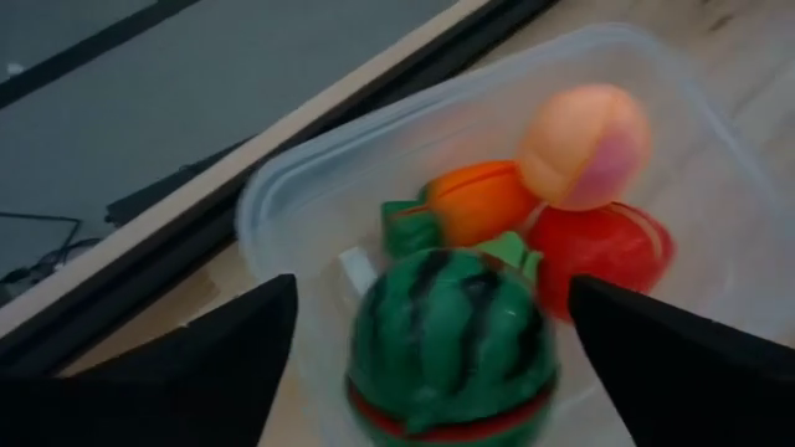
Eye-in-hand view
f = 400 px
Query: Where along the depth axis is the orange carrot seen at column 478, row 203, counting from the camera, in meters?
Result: 0.175 meters
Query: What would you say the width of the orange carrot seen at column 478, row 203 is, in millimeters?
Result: 40 millimeters
